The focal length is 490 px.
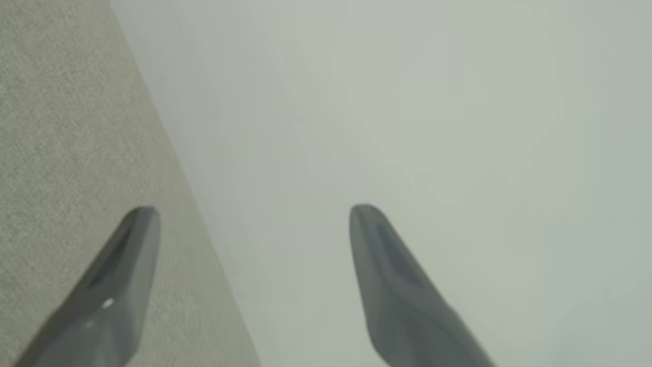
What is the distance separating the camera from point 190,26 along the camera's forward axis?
585 mm

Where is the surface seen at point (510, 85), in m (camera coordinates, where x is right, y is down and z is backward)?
(0.238, -0.127, -0.654)

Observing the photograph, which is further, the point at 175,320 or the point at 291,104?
the point at 291,104

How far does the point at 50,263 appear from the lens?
0.225m

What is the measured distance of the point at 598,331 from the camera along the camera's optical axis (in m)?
0.919

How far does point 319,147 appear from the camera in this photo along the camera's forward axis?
2.247 feet

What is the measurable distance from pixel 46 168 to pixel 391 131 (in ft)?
1.653

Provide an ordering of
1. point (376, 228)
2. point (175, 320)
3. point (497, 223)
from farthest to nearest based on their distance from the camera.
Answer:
point (497, 223), point (175, 320), point (376, 228)

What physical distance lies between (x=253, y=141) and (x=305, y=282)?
277mm

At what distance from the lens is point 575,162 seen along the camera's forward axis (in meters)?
0.723

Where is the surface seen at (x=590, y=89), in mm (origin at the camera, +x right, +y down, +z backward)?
(342, -123, -664)

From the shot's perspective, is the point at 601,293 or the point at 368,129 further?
the point at 601,293

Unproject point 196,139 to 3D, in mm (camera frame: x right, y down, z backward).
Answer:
(-180, -62, -666)

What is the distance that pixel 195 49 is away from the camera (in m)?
0.600

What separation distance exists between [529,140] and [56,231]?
63.0 cm

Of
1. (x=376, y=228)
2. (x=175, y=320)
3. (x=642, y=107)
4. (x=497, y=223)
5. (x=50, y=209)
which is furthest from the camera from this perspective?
(x=497, y=223)

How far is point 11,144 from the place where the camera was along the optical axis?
0.698ft

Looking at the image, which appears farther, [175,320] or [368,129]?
[368,129]

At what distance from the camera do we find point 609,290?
862 mm

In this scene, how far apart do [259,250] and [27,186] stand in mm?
572

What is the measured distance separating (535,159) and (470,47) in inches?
7.82

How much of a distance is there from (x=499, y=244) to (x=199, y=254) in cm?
53.1

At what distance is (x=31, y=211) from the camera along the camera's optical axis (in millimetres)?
218
